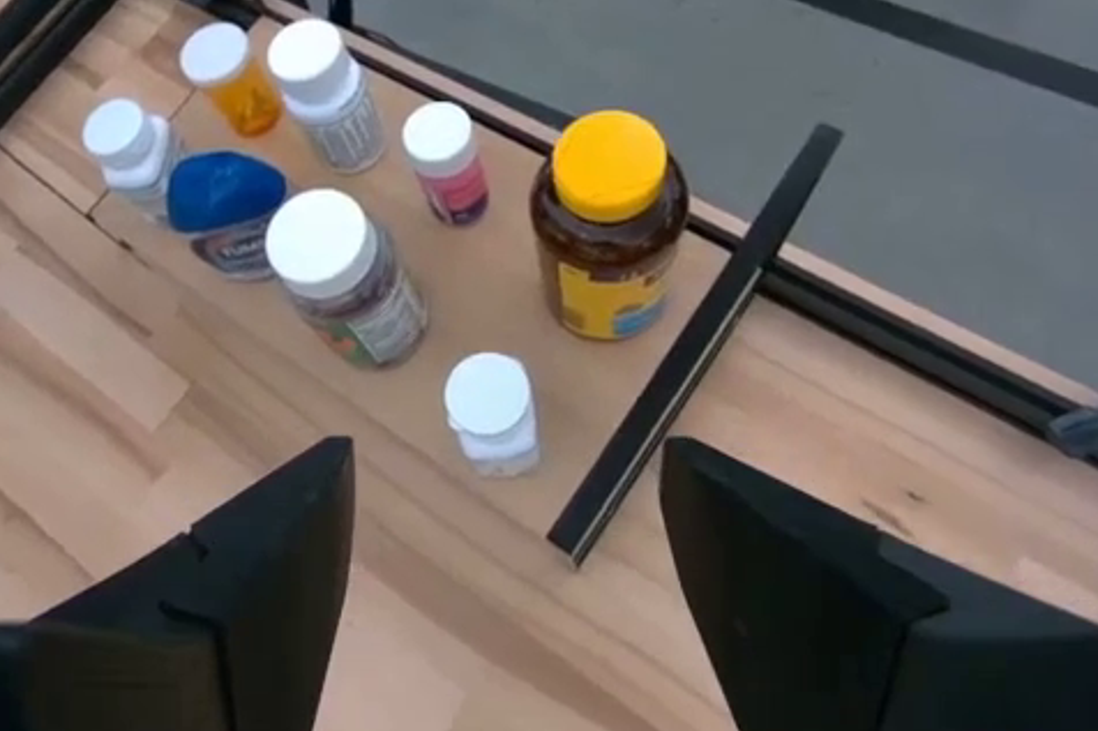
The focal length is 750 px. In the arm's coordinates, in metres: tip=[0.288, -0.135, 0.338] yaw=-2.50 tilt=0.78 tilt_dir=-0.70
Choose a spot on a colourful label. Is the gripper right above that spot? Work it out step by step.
Colourful label: at (614, 300)
Spot straight below the gripper: (600, 601)
Error right in the picture ≈ 0.021 m
Error up in the picture ≈ 0.134 m
Picture right, in the arm's axes = (cos(yaw), sin(yaw)) = (cos(-2.50), sin(-2.50)) = (-0.801, -0.598)
Picture up, in the arm's axes = (-sin(yaw), cos(yaw)) = (0.598, -0.801)
Move = error right × picture right + error up × picture up = 0.021 × (-0.801, -0.598) + 0.134 × (0.598, -0.801) = (0.063, -0.120) m
Target = tip + move = (0.288, -0.135) + (0.063, -0.120) = (0.351, -0.255) m
Distance to move = √(0.063² + (-0.120)²) = 0.136 m
Lined up (within 0.02 m)? 0.136 ≥ 0.02, so no
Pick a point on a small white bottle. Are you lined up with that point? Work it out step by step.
Small white bottle: at (485, 393)
Spot straight below the gripper: (600, 601)
Error right in the picture ≈ -0.041 m
Error up in the picture ≈ 0.083 m
Picture right, in the arm's axes = (cos(yaw), sin(yaw)) = (cos(-2.50), sin(-2.50)) = (-0.801, -0.598)
Picture up, in the arm's axes = (-sin(yaw), cos(yaw)) = (0.598, -0.801)
Move = error right × picture right + error up × picture up = -0.041 × (-0.801, -0.598) + 0.083 × (0.598, -0.801) = (0.082, -0.042) m
Target = tip + move = (0.288, -0.135) + (0.082, -0.042) = (0.370, -0.177) m
Distance to move = √(0.082² + (-0.042)²) = 0.092 m
Lined up (within 0.02 m)? 0.092 ≥ 0.02, so no
